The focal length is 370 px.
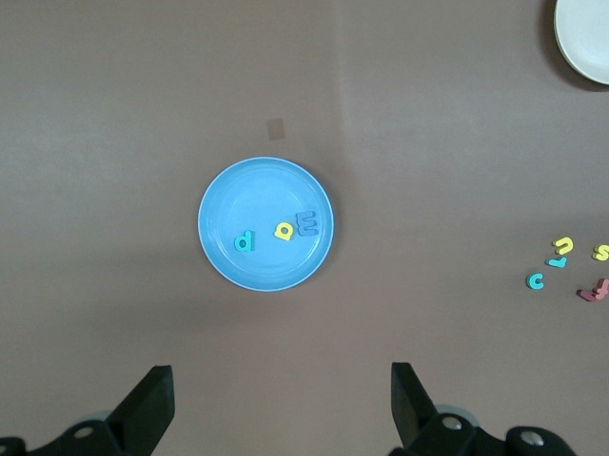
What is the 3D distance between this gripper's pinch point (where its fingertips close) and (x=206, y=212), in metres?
0.411

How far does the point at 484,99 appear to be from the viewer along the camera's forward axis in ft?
1.766

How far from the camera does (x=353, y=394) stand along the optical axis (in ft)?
1.961

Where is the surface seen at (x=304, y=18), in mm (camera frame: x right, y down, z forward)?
(-5, -305, 522)

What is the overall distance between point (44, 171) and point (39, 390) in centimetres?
35.6

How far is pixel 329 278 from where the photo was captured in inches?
22.56

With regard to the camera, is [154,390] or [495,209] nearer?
[154,390]

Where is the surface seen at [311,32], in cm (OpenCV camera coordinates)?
(0.6, -28.6, 52.5)

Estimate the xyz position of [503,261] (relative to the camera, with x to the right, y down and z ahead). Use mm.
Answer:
(305, 46, 570)

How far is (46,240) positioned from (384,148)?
536 mm

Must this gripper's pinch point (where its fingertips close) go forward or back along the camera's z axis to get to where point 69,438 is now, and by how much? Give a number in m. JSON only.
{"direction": "back", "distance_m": 0.064}

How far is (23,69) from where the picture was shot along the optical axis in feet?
1.740

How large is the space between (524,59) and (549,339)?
434 millimetres

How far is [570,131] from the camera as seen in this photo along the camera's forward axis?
544 millimetres

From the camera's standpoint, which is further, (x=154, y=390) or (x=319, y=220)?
(x=319, y=220)

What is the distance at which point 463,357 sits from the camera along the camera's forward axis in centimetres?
59.0

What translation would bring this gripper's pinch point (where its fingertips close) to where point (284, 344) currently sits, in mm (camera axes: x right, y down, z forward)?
(-27, 117, 422)

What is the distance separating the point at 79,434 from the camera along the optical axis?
101 mm

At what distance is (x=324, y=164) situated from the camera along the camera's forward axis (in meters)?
0.550

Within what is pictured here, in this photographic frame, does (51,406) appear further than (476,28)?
Yes

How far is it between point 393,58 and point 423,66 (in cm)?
4.6

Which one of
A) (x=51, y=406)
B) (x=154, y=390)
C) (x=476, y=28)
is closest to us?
(x=154, y=390)

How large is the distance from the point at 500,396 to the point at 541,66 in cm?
51.6

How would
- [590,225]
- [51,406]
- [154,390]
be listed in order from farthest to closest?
[51,406], [590,225], [154,390]

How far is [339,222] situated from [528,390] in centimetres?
41.8

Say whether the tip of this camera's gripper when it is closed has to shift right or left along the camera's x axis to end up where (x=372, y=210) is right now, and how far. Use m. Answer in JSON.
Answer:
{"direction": "right", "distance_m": 0.109}

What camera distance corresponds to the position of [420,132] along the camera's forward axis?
54.5 cm
